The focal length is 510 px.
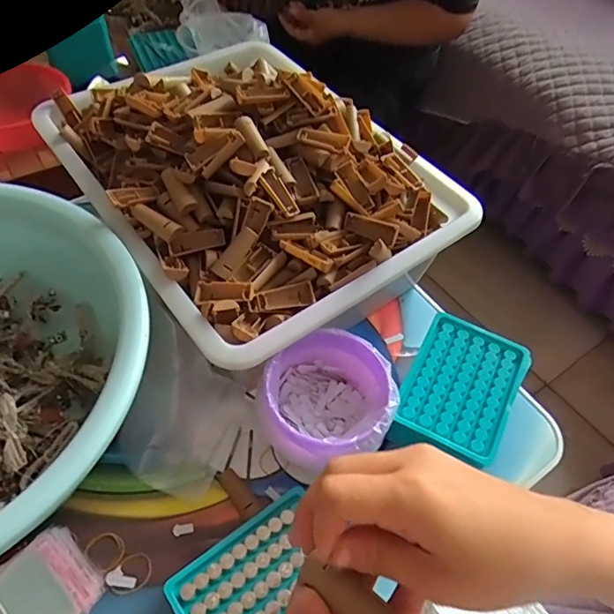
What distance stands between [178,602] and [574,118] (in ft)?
3.50

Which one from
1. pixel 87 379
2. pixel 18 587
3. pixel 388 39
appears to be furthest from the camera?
pixel 388 39

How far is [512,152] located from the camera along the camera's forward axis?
3.604 feet

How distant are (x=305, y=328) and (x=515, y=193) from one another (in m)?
0.92

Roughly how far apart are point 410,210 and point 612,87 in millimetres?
802

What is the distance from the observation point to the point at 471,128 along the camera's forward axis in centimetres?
116.6

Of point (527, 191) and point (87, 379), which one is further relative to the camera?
point (527, 191)

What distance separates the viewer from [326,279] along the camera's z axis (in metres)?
0.45

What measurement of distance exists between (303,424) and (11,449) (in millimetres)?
241

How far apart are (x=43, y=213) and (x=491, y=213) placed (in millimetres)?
1120

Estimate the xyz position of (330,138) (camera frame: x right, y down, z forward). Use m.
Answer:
(0.023, -0.162, 0.489)

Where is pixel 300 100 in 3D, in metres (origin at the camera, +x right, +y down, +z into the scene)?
(-0.006, -0.202, 0.495)

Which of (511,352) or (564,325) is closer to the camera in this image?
(511,352)

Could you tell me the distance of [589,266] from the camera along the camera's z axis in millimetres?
1133

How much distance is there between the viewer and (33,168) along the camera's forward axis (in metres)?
0.71

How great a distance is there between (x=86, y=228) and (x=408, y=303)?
0.36 meters

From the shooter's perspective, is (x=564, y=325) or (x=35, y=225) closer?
(x=35, y=225)

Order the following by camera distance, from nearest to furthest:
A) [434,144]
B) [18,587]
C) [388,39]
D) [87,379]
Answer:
[18,587], [87,379], [388,39], [434,144]

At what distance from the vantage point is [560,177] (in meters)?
1.06

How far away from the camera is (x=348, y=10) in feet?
3.35

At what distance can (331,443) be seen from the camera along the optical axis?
0.40m

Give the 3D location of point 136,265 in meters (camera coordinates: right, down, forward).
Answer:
(-0.149, -0.036, 0.442)

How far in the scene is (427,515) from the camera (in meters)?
0.21
